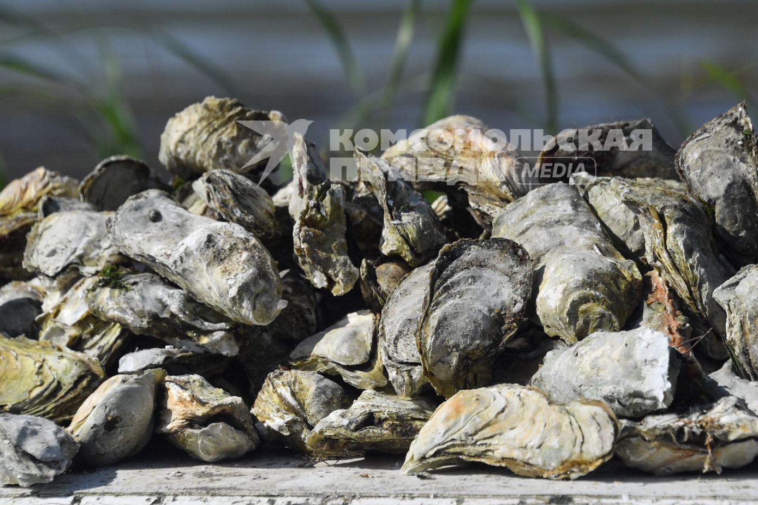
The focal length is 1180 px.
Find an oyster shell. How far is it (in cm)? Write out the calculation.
Location: (514, 434)
Opposite edges: (417, 434), (613, 434)
Size in the image = 613 - 417 = 196 px
Actual size ~ 9.4 cm
Depth = focal length * actual size / size in the image = 1180 * 9.4 / 196 = 56.6 cm
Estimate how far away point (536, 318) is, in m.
0.635
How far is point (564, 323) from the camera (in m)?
0.614
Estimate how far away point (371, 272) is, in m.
0.677
